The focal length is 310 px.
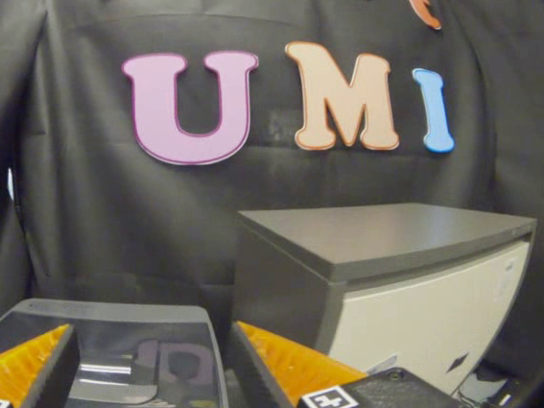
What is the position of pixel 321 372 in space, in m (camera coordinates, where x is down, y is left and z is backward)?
(0.070, -0.025, -0.102)

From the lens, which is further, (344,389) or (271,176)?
(271,176)

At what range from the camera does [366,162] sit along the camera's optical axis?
66.4cm

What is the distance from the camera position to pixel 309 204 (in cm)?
62.6

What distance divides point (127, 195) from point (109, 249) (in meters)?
0.127

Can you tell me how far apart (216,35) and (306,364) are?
65.8 centimetres

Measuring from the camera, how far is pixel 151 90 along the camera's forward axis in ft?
1.760

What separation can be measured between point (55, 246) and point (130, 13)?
1.931 feet

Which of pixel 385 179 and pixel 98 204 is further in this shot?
pixel 385 179

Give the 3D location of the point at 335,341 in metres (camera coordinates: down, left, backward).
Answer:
(0.134, -0.066, -0.252)

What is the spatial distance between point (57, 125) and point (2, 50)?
214 mm

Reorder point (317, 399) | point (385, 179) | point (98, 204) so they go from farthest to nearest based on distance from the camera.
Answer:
point (385, 179) > point (98, 204) > point (317, 399)

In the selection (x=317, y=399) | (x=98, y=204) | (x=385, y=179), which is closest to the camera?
(x=317, y=399)

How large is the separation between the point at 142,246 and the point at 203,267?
0.127 metres

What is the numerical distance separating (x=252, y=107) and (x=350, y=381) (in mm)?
575

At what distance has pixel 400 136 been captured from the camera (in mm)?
694

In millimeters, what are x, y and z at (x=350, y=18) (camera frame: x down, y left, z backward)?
(-516, -252, -656)

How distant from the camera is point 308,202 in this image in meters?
0.626

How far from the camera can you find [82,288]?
0.524 meters

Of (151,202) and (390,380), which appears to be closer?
(390,380)

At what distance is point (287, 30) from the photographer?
602 mm

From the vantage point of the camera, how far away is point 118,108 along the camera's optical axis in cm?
52.4

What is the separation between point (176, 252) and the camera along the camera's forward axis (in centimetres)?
56.4
